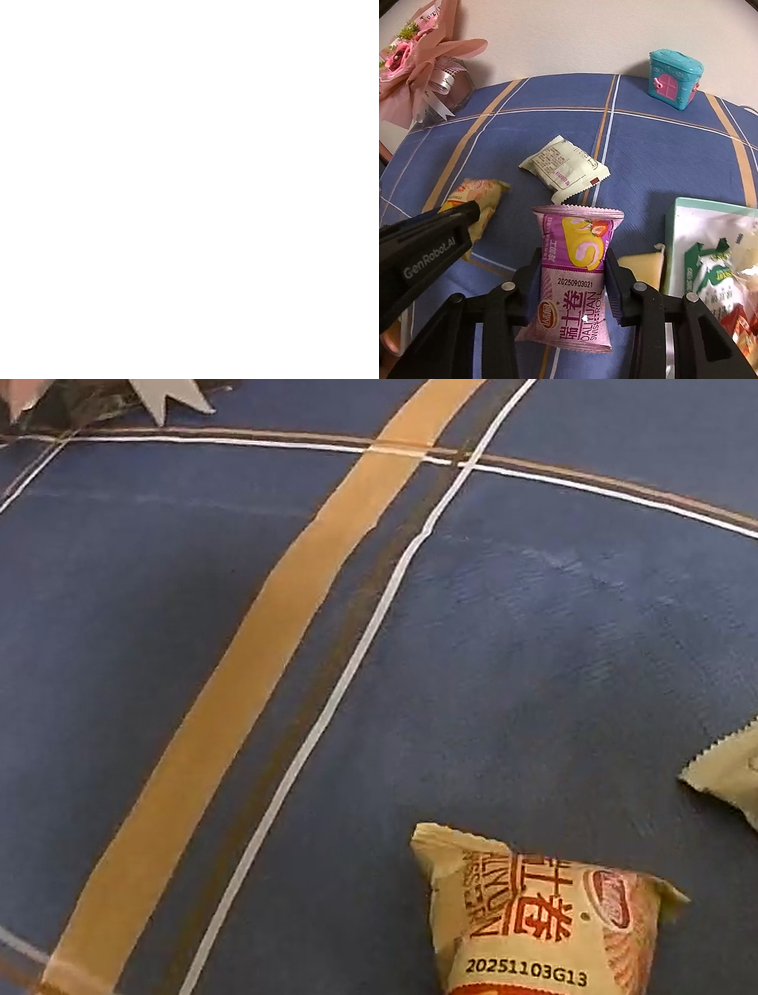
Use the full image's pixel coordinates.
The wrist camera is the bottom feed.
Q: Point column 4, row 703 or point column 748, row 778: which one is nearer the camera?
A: point column 748, row 778
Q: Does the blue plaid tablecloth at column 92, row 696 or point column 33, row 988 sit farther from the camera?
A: the blue plaid tablecloth at column 92, row 696
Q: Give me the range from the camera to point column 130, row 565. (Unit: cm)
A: 26.9 cm
